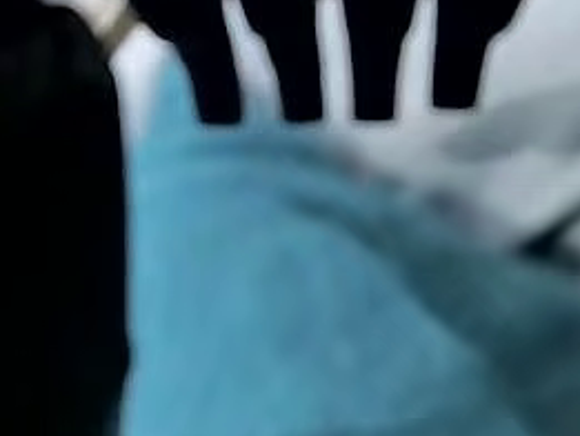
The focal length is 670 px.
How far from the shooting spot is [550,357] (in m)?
0.155

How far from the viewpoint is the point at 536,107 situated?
0.249 metres

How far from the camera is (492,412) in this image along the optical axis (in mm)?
149

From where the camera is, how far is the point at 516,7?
100 mm

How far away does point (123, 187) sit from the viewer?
0.083m

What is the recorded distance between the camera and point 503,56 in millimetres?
254

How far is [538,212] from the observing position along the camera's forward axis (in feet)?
0.798
